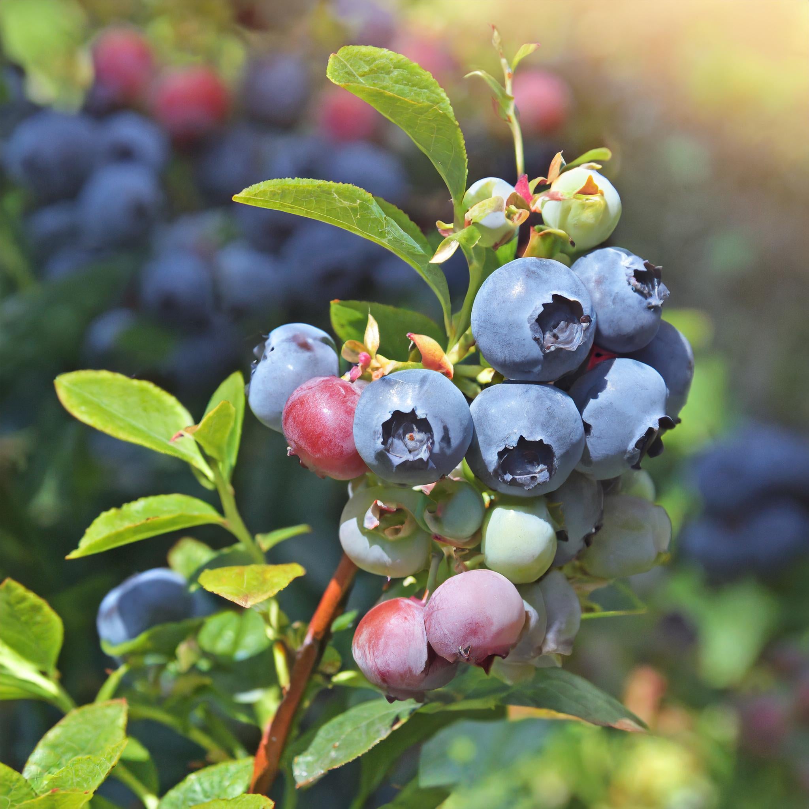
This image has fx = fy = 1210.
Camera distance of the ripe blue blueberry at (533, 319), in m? About 0.150 m from the camera.
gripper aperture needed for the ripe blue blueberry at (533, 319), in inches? Maybe 0.6 in.
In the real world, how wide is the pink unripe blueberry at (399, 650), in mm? Somewhere near 14 mm.
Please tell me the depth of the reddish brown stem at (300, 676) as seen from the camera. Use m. The camera is 0.175 m from the reddish brown stem at (300, 676).
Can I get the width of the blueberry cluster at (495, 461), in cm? Something like 5.6 cm.
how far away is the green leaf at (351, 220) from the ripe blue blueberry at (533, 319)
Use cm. approx 2.8 cm
